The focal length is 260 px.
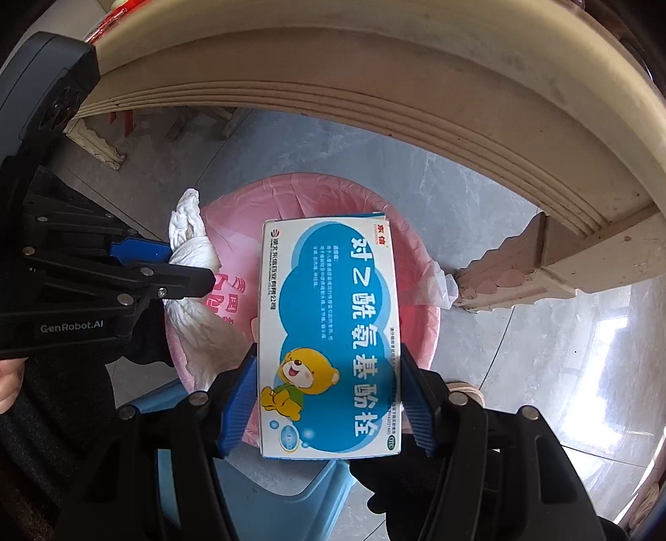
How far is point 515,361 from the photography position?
0.405 meters

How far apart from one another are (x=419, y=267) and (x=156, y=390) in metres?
0.390

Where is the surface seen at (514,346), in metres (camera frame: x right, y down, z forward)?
(0.364, 0.148, 0.411)

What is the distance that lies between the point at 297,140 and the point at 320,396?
1.960 feet

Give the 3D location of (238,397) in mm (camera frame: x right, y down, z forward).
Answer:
(-32, 43, 77)

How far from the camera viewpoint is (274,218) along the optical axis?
0.937ft

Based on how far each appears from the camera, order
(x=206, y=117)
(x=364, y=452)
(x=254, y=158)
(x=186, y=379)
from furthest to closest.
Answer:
(x=206, y=117) > (x=254, y=158) > (x=186, y=379) > (x=364, y=452)

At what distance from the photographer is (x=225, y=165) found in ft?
1.891

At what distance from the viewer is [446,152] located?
133 millimetres

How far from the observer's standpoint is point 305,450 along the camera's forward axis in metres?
0.089

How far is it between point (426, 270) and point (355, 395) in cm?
13.0

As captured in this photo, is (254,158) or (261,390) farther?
(254,158)

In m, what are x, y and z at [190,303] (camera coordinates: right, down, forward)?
(-0.078, 0.018, 0.127)

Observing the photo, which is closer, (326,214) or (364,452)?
(364,452)

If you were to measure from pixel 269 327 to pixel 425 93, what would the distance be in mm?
129

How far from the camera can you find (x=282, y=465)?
16.22 inches

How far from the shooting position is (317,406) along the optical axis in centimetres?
9.5

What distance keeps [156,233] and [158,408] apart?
48.1cm

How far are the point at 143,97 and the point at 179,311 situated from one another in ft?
0.785

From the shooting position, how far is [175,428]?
0.179ft

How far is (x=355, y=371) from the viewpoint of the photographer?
0.100 meters

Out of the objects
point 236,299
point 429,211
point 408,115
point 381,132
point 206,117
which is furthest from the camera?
point 206,117

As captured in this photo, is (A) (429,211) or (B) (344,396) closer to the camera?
(B) (344,396)
